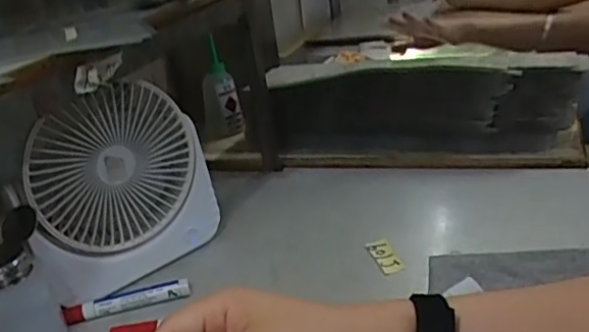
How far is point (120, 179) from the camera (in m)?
0.533
